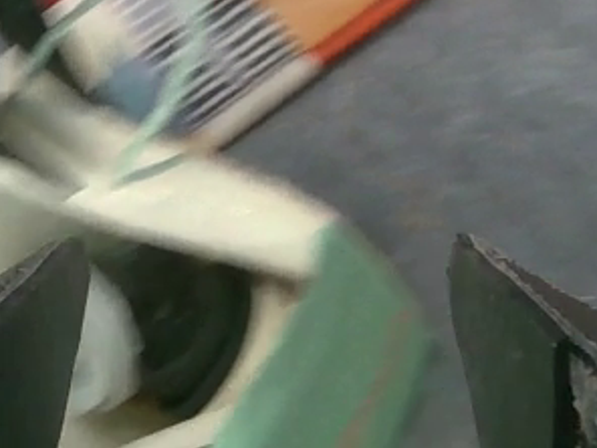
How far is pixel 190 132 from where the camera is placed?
1.888 ft

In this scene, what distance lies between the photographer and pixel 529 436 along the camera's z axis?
110 millimetres

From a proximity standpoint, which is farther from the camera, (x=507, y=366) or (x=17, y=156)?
(x=17, y=156)

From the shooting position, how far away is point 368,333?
1.000 feet

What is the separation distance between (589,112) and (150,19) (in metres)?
0.34

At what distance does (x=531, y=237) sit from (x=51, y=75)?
32.3 centimetres

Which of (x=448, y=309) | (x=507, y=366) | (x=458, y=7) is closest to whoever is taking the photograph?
(x=507, y=366)

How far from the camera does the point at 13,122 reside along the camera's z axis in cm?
30.4

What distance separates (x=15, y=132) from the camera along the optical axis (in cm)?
30.3

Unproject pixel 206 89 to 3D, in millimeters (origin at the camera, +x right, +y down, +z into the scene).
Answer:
(-69, -101, 587)

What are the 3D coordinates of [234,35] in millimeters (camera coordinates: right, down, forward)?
(-49, -145, 593)

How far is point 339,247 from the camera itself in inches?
10.28

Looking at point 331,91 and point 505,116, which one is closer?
point 505,116

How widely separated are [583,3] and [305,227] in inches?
14.36

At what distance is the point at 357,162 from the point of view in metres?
0.54

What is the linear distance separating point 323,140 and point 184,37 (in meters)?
0.15

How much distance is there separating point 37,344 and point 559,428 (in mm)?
74

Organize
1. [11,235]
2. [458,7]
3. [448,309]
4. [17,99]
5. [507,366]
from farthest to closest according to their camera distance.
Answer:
1. [458,7]
2. [448,309]
3. [11,235]
4. [17,99]
5. [507,366]

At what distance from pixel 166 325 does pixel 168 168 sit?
0.14 meters

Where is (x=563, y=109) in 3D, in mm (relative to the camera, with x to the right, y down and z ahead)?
(173, -75, 515)

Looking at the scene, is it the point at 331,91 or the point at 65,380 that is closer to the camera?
the point at 65,380

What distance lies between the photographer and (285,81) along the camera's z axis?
0.56 m

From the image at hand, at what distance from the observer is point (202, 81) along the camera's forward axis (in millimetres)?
590
